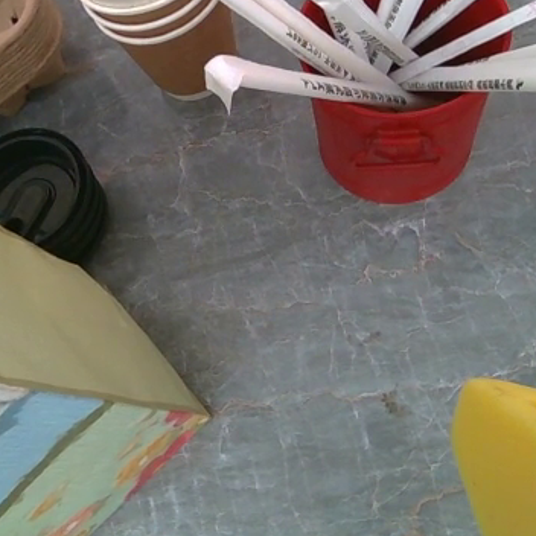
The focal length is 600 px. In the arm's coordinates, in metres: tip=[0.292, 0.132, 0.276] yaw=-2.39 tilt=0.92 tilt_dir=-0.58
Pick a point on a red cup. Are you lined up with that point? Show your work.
Red cup: pixel (399, 127)
Spot straight below the gripper: (333, 439)
Error right in the image ≈ 0.052 m
Error up in the image ≈ 0.126 m
Image right, in the arm's axes = (cos(yaw), sin(yaw)) = (cos(-2.39), sin(-2.39)) = (-0.731, -0.683)
Image up, in the arm's axes = (-sin(yaw), cos(yaw)) = (0.683, -0.731)
Move = error right × image right + error up × image up = 0.052 × (-0.731, -0.683) + 0.126 × (0.683, -0.731) = (0.048, -0.128) m
Goal = tip + move = (0.292, 0.132) + (0.048, -0.128) = (0.340, 0.004) m
Length of the move = √(0.048² + (-0.128)²) = 0.137 m
Lined up (within 0.02 m)? 0.137 ≥ 0.02, so no
